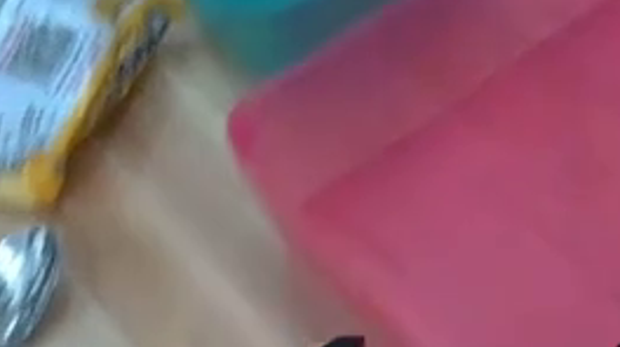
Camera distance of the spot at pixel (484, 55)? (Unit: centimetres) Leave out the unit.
36.0

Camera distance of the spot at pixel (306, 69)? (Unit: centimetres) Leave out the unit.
29.5

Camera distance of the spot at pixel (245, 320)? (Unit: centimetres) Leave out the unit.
30.9

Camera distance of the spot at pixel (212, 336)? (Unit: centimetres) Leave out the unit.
30.7

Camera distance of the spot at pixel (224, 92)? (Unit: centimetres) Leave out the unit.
38.1

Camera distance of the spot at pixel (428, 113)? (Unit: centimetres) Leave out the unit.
35.5

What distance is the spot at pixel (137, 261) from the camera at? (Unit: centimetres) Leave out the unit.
33.3

